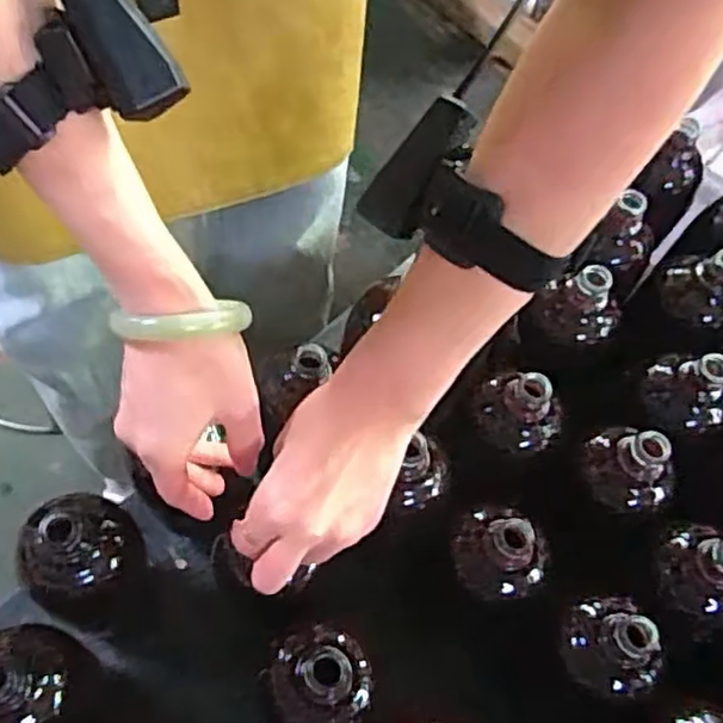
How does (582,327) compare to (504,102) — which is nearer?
(504,102)

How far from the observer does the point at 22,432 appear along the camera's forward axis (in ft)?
3.315

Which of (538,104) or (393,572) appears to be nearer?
(538,104)

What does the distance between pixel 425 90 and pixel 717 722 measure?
1259 millimetres

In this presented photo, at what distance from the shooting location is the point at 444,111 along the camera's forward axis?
1.263ft

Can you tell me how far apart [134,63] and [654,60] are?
0.209 metres

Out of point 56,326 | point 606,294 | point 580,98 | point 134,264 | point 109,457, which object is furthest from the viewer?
point 109,457

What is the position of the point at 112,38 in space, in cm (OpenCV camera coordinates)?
(-10.6, -13.5, 32.7)

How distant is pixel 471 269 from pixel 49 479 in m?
0.800

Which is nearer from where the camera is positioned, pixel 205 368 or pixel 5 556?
pixel 205 368

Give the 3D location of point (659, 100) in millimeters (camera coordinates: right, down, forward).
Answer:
(113, -99, 312)

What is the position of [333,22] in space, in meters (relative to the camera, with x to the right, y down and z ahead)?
(-0.022, -0.241, 0.568)

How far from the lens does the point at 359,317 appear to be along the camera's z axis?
0.622 metres

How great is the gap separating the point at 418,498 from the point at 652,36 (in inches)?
13.03

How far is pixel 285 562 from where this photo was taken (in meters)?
0.414

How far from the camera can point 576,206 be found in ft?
1.117

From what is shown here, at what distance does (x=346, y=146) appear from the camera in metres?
0.674

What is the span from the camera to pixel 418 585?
0.679m

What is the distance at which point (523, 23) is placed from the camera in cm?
137.7

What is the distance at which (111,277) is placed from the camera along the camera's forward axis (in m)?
0.384

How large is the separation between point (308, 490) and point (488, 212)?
0.163 metres

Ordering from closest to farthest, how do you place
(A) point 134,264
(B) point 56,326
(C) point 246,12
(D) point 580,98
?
(D) point 580,98 < (A) point 134,264 < (C) point 246,12 < (B) point 56,326

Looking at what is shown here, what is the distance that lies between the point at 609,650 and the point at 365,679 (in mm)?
160
